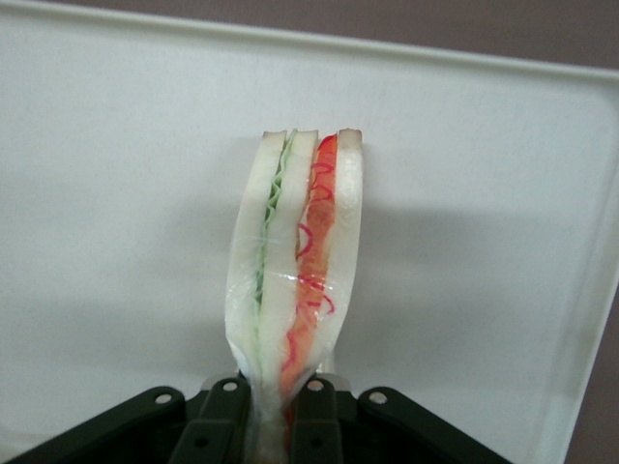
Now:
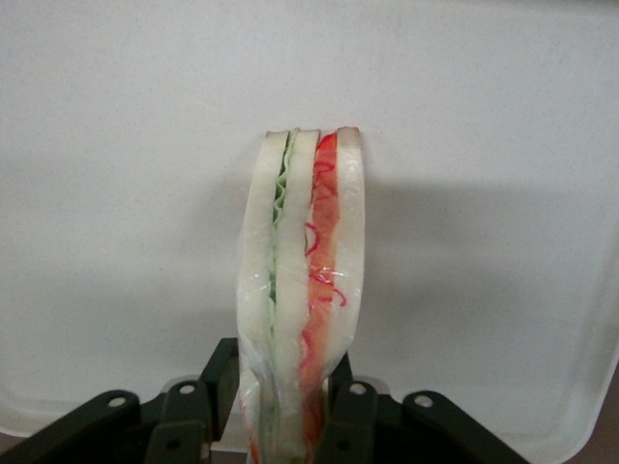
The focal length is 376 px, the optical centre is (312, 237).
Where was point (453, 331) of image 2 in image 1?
[438, 345]
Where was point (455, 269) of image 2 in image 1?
[440, 287]
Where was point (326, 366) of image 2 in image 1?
moved
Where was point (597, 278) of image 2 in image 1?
[570, 296]
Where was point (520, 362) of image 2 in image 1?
[502, 375]
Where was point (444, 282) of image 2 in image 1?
[430, 299]
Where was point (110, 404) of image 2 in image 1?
on the gripper
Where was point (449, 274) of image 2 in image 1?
[435, 291]
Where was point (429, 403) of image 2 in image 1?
on the gripper
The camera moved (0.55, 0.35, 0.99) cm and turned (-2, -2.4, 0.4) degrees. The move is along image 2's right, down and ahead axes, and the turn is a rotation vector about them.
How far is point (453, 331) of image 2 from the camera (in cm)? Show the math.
Match in image 1: (438, 345)
Lens distortion: small
With the camera's turn undone = (438, 345) rotated by (2, 2.4, -0.4) degrees = (455, 331)
Disparity in x = 455 − 453 = 2 px, too small to triangulate
Depth ≈ 21.5 cm
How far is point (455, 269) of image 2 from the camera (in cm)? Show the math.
Match in image 1: (440, 287)
Lens distortion: small
With the camera's turn undone = (440, 287) rotated by (2, 2.4, -0.4) degrees = (458, 273)
Disparity in y = 273 − 269 = 4 px, too small to triangulate
Depth ≈ 20.4 cm
